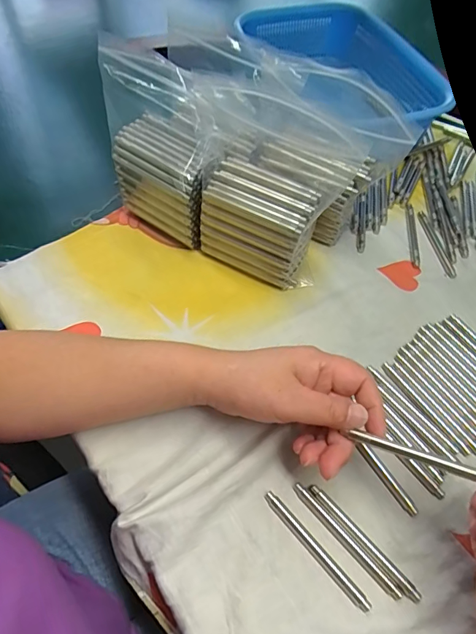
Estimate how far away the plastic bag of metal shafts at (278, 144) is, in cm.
40.9
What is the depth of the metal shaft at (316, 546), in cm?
29.4
